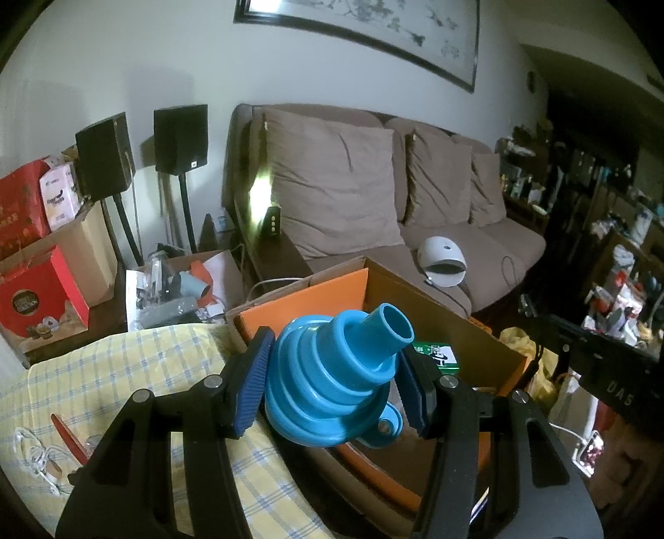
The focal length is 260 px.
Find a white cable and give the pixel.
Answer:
(33,452)

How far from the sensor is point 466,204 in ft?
4.28

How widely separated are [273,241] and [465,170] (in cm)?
120.1

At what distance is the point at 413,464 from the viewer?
0.697 ft

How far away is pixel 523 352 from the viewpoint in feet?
2.05

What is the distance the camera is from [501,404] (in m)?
0.06

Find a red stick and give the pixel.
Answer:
(68,440)

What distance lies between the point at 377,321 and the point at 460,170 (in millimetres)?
1435

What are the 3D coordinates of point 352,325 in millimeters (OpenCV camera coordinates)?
(8, 22, 92)

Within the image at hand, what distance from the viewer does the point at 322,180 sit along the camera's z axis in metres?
0.81

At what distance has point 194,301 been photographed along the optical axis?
21.21 inches

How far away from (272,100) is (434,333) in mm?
1020

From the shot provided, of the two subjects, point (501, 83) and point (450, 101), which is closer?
point (450, 101)

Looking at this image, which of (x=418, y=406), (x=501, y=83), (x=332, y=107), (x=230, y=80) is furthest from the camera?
(x=501, y=83)

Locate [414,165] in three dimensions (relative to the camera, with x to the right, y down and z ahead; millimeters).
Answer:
(393, -472, 1086)

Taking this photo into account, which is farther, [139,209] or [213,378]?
[139,209]

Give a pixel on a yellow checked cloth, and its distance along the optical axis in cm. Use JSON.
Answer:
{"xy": [124, 373], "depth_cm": 24.1}

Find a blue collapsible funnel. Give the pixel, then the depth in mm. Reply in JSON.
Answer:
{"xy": [344, 373], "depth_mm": 80}

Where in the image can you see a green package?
[440,357]

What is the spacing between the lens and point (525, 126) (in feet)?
6.86

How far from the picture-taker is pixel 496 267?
97.0cm

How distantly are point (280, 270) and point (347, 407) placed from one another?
0.45 m
